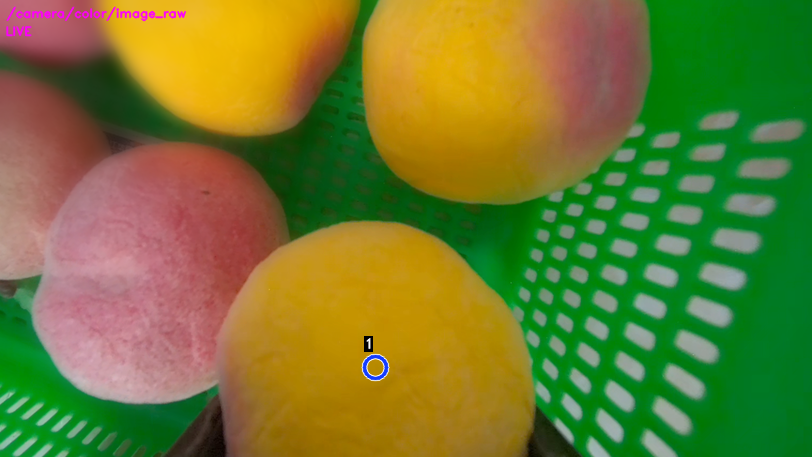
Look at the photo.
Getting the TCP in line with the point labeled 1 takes 2 mm right and 32 mm up.
